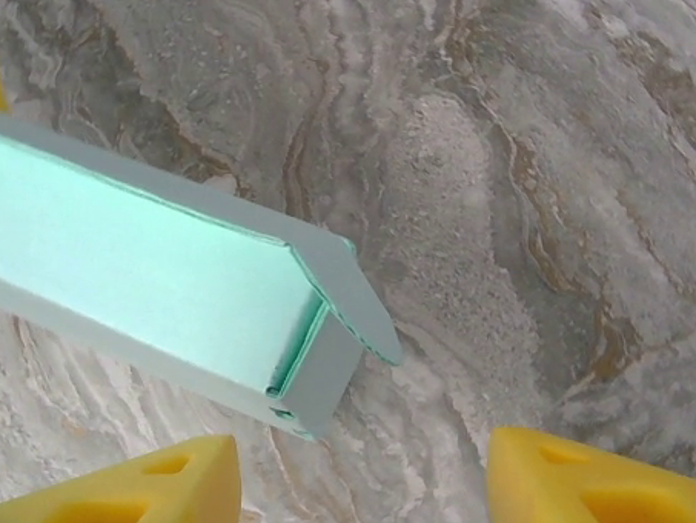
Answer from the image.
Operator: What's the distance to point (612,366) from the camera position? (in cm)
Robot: 26.1
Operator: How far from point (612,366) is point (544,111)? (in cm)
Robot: 13.4
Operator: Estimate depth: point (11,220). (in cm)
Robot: 14.7
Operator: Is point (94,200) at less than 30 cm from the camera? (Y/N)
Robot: Y
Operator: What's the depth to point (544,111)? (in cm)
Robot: 30.9
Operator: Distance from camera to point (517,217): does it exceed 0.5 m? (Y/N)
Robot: N
